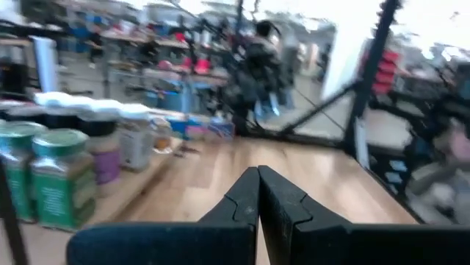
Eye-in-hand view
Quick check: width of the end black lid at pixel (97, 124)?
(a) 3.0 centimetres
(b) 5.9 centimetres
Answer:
(a) 3.0 centimetres
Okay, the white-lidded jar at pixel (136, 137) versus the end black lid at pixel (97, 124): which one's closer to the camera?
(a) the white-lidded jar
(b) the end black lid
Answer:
(b) the end black lid
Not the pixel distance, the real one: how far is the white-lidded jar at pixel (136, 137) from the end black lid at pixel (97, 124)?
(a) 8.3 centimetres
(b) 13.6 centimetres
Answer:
(a) 8.3 centimetres
